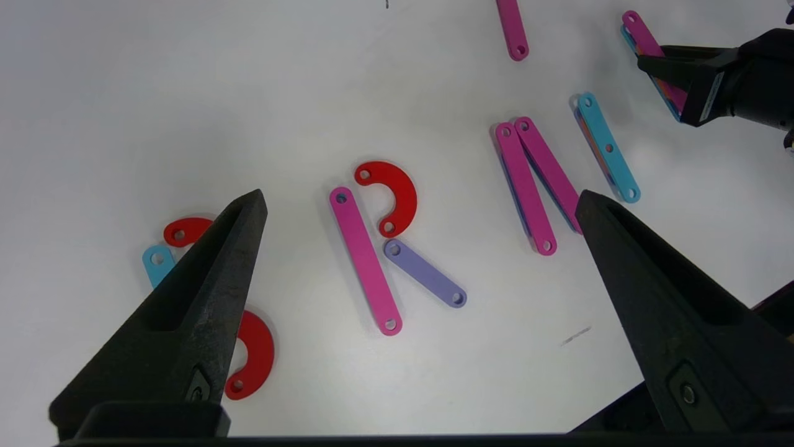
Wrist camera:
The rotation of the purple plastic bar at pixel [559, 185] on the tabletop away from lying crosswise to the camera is 58°.
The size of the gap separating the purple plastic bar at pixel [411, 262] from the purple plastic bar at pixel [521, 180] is 79 millimeters.
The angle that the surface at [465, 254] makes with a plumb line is 90°.
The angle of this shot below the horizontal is 77°.
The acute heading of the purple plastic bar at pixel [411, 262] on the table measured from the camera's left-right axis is 37°.
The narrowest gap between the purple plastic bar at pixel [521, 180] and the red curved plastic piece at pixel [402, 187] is 89 millimeters.
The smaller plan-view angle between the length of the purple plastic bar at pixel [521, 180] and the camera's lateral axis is 70°.
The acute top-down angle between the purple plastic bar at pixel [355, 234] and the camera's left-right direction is 68°.
